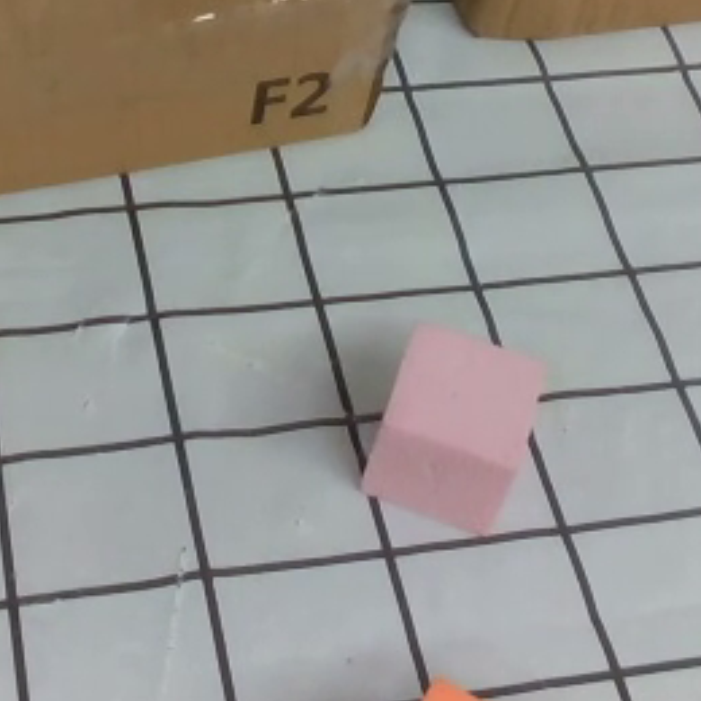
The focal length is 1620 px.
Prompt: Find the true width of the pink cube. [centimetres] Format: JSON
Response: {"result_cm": 3.5}

